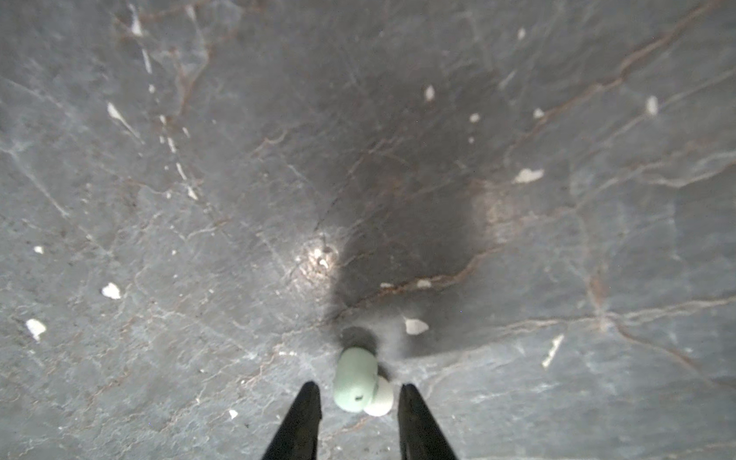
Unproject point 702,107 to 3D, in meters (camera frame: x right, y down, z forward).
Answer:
(0.072, -0.025, 0.065)

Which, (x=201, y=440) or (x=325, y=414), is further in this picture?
(x=201, y=440)

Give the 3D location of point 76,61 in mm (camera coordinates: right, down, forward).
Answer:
(-75, -41, 73)

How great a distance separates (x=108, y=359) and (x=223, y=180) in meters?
0.107

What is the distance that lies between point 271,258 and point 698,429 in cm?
16.0

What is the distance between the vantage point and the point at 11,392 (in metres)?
0.149

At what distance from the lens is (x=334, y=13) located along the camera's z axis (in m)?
0.064

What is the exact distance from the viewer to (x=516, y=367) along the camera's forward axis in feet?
0.341

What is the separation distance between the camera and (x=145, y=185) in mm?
87

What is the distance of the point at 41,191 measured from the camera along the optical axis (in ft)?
0.300

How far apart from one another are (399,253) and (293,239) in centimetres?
3.2

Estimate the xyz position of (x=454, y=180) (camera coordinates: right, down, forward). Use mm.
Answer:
(22, -12, 77)

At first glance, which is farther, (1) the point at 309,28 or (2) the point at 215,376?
(2) the point at 215,376

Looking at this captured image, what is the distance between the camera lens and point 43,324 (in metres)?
0.121

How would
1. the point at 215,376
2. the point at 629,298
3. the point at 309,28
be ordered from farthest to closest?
the point at 215,376
the point at 629,298
the point at 309,28

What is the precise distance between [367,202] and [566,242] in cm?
5.6

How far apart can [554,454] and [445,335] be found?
7.6 cm

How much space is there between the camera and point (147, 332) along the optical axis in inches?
4.56

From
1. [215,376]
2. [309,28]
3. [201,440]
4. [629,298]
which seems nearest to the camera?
[309,28]

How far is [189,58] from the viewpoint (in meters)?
0.071

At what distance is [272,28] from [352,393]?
3.89 inches

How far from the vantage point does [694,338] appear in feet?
0.299
